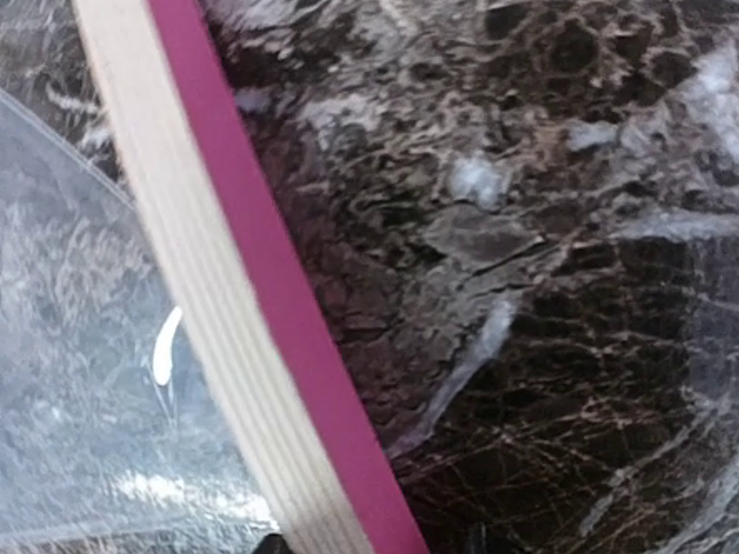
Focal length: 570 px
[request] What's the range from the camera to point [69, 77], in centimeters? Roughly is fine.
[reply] 11 centimeters
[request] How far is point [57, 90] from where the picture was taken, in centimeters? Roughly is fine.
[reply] 11 centimeters
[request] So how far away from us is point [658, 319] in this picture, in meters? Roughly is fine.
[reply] 0.08 meters
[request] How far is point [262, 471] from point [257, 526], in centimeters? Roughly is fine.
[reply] 4 centimeters
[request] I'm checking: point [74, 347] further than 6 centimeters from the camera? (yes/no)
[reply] yes
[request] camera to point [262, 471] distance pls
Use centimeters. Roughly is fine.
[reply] 8 centimeters
